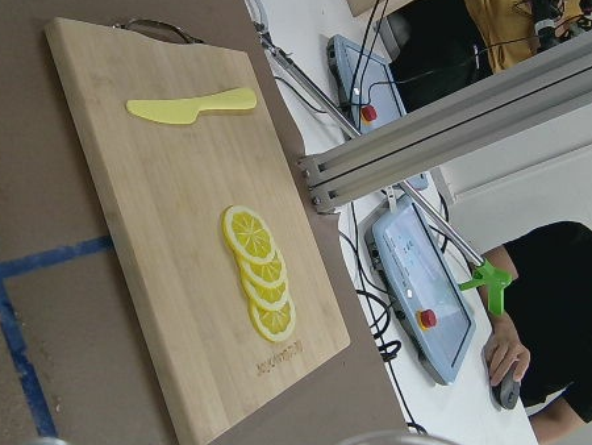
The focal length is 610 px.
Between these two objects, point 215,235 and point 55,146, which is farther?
point 215,235

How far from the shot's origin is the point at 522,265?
5.060 feet

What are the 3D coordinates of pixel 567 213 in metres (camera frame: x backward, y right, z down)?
(-2.356, 1.081, -0.033)

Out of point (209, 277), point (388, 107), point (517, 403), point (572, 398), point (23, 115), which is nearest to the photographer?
point (23, 115)

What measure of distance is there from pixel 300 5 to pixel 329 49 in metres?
0.093

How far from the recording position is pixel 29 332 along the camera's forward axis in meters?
0.383

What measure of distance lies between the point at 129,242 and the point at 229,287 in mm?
100

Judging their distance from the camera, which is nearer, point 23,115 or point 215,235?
point 23,115

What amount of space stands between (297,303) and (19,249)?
10.27 inches

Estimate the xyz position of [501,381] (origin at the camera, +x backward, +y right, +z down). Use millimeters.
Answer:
(-1221, 416, 320)

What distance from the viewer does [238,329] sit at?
1.654 feet

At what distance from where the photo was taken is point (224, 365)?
47.9cm

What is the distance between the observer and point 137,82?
503 millimetres

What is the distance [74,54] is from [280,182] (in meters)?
0.238

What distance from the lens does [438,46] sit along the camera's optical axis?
153.3cm

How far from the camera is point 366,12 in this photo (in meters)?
1.281

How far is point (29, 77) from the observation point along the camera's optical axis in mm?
442

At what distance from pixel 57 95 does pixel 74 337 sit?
0.178 meters

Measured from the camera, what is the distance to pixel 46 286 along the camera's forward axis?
40.2cm

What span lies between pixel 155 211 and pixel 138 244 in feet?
0.111

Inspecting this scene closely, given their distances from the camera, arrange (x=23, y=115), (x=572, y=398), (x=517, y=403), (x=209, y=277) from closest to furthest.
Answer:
(x=23, y=115) < (x=209, y=277) < (x=517, y=403) < (x=572, y=398)

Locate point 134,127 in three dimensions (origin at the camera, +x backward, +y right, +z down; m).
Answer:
(-0.484, -0.126, -0.075)

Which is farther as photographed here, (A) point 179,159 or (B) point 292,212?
(B) point 292,212
